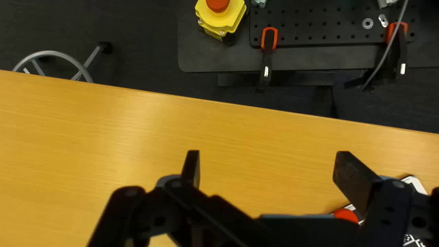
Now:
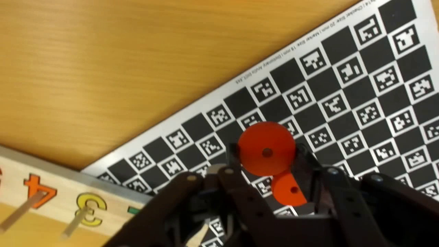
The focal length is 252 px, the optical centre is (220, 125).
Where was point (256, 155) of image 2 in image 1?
out of view
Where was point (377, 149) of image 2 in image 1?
out of view
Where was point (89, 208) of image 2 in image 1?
out of view
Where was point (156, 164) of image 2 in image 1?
out of view
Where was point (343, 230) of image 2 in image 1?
on the gripper
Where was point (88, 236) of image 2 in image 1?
out of view
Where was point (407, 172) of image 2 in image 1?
out of view
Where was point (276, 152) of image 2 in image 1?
out of view
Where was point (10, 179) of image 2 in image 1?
out of view
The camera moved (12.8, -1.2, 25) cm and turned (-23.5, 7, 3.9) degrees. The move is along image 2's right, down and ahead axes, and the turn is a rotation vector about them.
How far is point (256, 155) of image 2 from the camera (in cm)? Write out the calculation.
Same point in image 1: out of view, so can't triangulate
Estimated depth ≈ 16.0 cm
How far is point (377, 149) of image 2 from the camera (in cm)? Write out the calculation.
Same point in image 1: out of view, so can't triangulate
Estimated depth ≈ 20.7 cm
